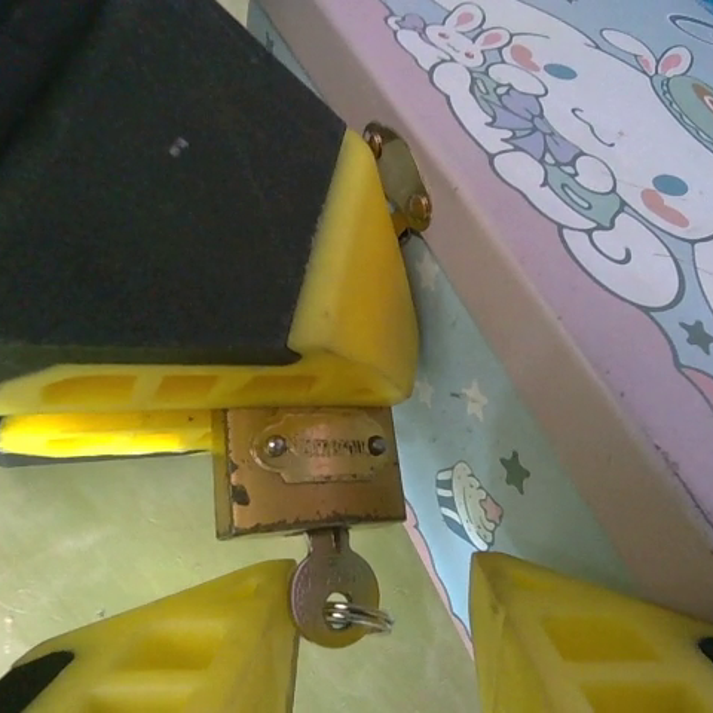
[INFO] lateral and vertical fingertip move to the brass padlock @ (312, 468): 10 mm left, then 24 mm up
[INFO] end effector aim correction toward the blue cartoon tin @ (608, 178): 38 mm right, then 59 mm up
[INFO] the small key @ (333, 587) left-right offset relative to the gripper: 8 mm left
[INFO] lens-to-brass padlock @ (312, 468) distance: 80 mm
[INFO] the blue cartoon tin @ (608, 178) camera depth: 97 mm
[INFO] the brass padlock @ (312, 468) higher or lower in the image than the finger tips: higher
